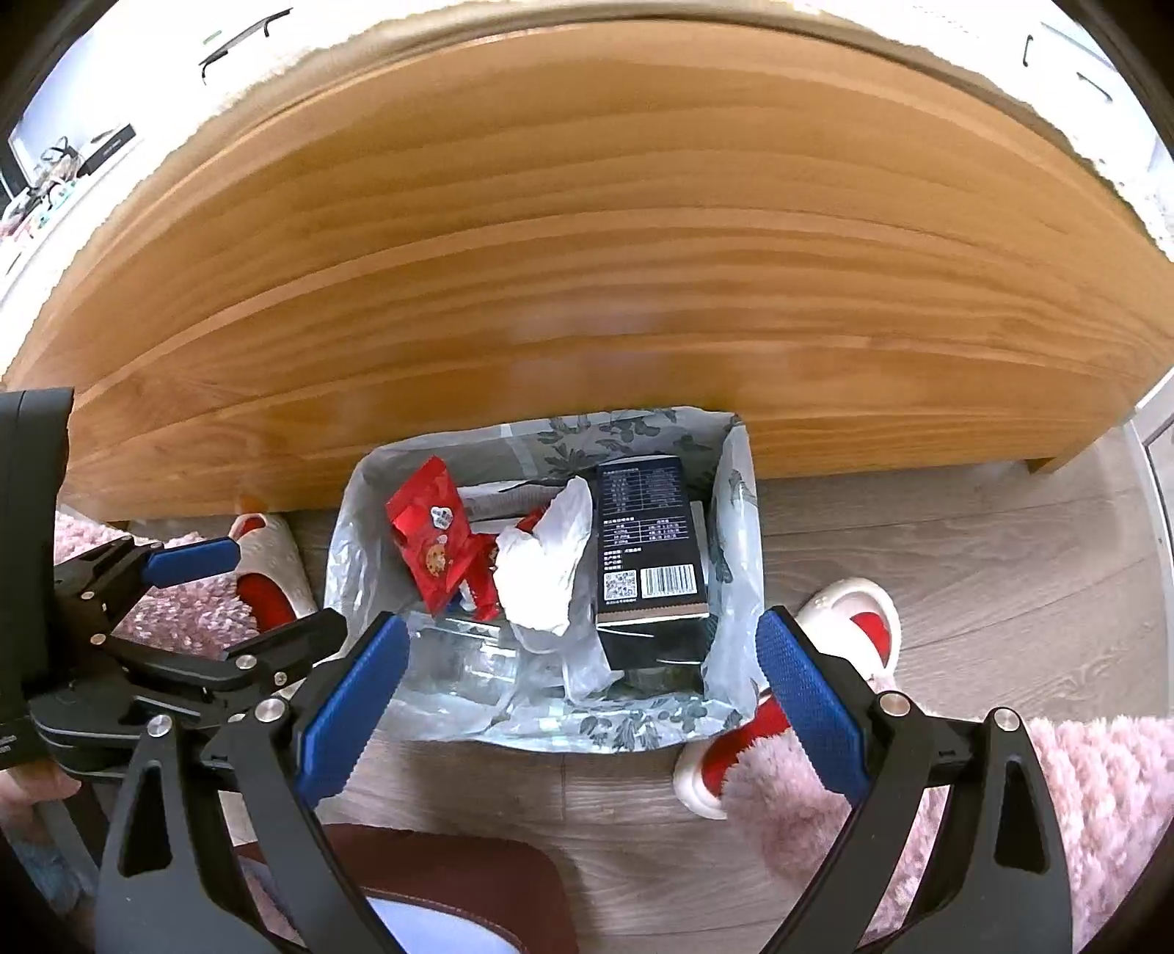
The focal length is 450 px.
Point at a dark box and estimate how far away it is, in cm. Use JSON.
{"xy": [650, 536], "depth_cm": 25.6}
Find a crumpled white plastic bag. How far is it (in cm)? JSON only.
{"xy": [544, 566], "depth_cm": 27.4}
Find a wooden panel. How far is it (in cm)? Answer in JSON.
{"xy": [588, 278], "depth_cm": 18.1}
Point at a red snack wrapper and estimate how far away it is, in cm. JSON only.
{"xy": [430, 536], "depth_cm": 26.6}
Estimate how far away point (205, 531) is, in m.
0.46
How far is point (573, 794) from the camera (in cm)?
34.4
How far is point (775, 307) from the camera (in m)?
0.19
